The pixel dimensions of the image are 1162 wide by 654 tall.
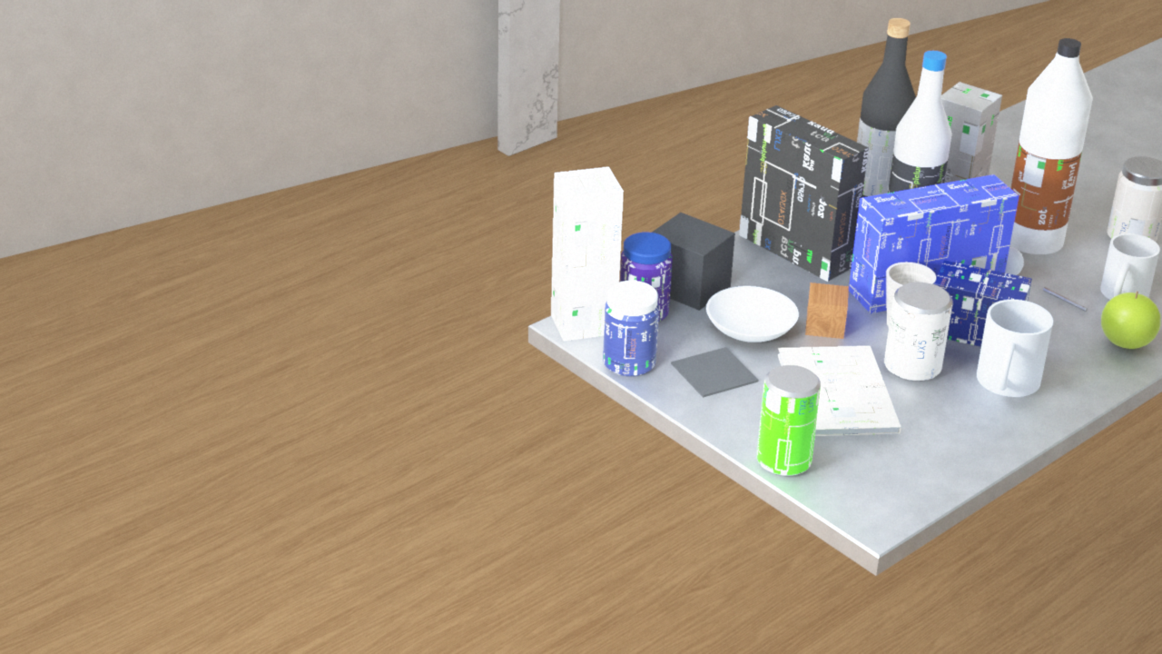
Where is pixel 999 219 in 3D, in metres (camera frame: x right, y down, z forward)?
(0.569, -0.146, 2.507)

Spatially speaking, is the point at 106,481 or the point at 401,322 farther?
the point at 401,322

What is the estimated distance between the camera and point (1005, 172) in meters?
2.86

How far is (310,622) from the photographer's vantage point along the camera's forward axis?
3.28 meters

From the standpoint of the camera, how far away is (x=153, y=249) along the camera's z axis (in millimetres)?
4319

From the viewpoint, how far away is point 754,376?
2.38m

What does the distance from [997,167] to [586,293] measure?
82.0 cm

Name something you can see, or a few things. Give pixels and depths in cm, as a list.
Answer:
- bottle (1050, 152): 256.7 cm
- jar (1137, 199): 263.1 cm

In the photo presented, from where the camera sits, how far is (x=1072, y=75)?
8.285 feet

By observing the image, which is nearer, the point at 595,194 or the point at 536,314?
the point at 595,194

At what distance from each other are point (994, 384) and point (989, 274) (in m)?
0.17

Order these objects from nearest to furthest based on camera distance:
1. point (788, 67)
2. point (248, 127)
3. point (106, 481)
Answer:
point (106, 481), point (248, 127), point (788, 67)

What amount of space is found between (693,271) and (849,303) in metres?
0.23

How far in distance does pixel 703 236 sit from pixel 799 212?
159mm

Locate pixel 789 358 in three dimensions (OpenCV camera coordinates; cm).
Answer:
(27.1, 4.1, 239.9)

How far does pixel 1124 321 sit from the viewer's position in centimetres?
241.9

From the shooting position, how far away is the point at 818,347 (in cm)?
242.2

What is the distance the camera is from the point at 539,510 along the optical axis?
11.663ft
